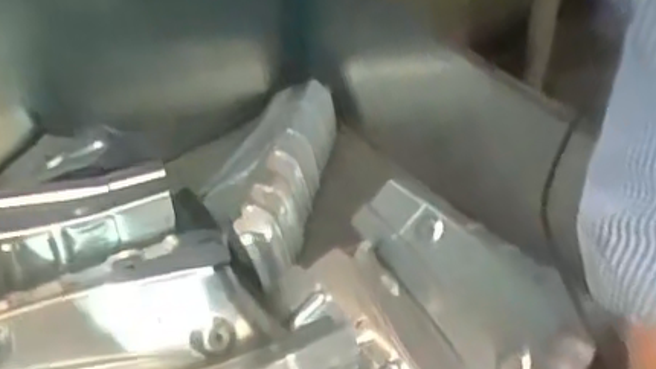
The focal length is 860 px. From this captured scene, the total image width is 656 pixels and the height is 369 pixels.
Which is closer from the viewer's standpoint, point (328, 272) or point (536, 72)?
point (328, 272)

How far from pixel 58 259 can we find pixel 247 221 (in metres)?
0.221

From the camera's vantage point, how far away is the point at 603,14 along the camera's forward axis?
179.6 cm

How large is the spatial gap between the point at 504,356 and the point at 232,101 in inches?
19.61

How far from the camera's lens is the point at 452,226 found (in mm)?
905

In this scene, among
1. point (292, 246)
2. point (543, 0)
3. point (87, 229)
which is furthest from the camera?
point (543, 0)

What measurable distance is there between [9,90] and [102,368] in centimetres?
33.7

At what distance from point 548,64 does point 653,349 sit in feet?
4.807

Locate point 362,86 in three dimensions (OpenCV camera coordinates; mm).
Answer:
(41, -120, 1086)

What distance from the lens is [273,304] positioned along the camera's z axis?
2.603 feet

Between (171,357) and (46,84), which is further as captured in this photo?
(46,84)

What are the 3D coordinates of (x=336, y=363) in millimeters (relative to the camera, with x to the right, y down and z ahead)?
(6, 138, 654)

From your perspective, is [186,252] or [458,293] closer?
[186,252]

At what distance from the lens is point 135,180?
0.803 meters

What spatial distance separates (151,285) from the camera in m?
0.711

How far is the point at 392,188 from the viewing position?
93.6cm

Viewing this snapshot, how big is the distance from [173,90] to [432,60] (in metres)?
0.313

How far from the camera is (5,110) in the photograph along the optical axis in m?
0.887

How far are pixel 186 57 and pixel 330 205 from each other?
0.805ft

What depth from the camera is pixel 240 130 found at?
3.704ft

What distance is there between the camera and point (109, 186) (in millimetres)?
801

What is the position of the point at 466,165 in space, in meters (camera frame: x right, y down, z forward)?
(0.165, -0.022, 1.055)

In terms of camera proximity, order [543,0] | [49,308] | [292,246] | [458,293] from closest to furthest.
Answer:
1. [49,308]
2. [458,293]
3. [292,246]
4. [543,0]
